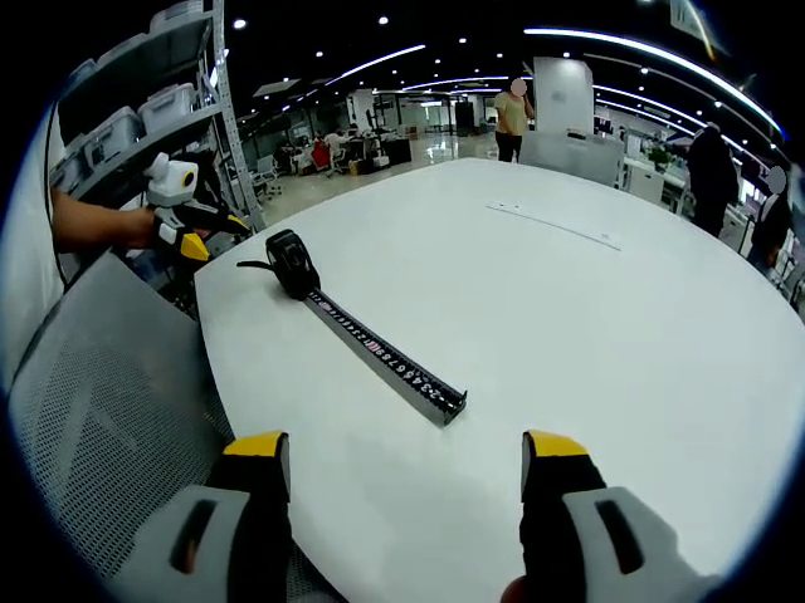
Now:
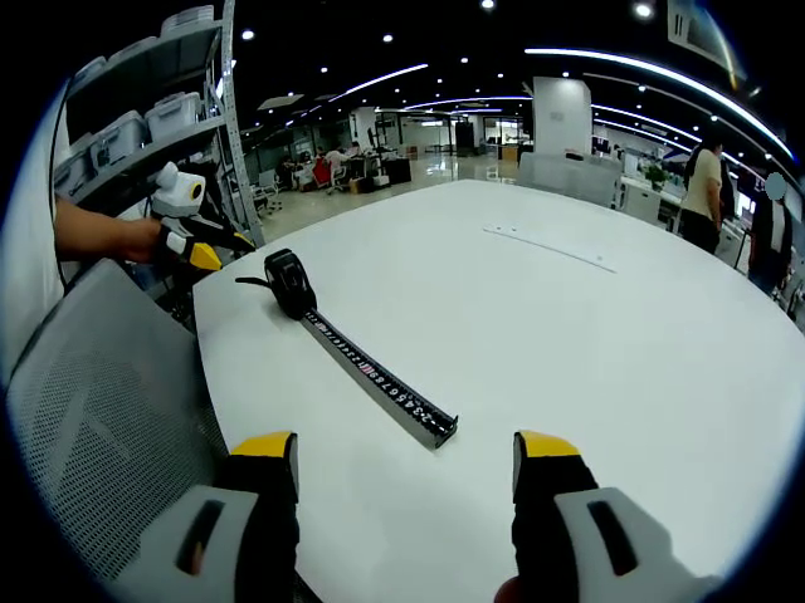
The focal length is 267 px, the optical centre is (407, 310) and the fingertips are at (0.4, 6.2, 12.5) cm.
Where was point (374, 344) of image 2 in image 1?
[377, 321]
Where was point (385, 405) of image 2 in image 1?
[392, 382]
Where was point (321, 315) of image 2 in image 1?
[325, 295]
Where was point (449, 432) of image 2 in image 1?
[458, 408]
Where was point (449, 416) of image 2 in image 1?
[458, 392]
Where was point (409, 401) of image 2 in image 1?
[417, 377]
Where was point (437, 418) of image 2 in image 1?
[445, 394]
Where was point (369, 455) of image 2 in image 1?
[376, 435]
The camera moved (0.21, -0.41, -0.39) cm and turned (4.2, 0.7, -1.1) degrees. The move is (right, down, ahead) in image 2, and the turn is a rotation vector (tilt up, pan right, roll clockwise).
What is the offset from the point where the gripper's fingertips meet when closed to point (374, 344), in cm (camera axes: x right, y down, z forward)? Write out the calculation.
In image 1: (377, 321)
Lens distortion: small
Without the rotation = (377, 321) rotated by (-4.2, -0.7, 1.1) degrees = (373, 340)
Shift in y = 340 − 344 = -4 px, too small to triangulate
Estimated depth ≈ 29.4 cm
Right of the camera ≈ -3.7 cm
Down from the camera ≈ 3.9 cm
Offset = (right, down, depth) − fingertips = (-3.7, 3.9, 29.4) − (0.4, 6.2, 12.5) = (-4.1, -2.3, 16.9) cm
If I closed now, would that point be between the fingertips? no
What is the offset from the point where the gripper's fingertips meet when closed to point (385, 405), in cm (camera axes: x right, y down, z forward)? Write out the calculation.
In image 1: (392, 382)
Lens distortion: small
Without the rotation = (392, 382) rotated by (-4.2, -0.7, 1.1) degrees = (387, 403)
Shift in x = 387 − 385 = 2 px, too small to triangulate
Estimated depth ≈ 22.3 cm
Right of the camera ≈ -1.9 cm
Down from the camera ≈ 8.3 cm
Offset = (right, down, depth) − fingertips = (-1.9, 8.3, 22.3) − (0.4, 6.2, 12.5) = (-2.3, 2.1, 9.8) cm
If I closed now, would that point be between the fingertips? no
